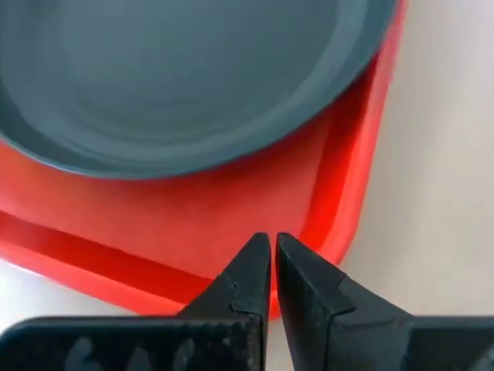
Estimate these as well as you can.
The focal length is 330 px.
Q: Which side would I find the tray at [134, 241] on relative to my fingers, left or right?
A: Should be left.
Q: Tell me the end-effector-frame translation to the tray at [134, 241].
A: You'd move 6.7cm to the left, 3.0cm down and 5.9cm forward.
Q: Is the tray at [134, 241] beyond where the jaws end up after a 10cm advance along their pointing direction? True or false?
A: false
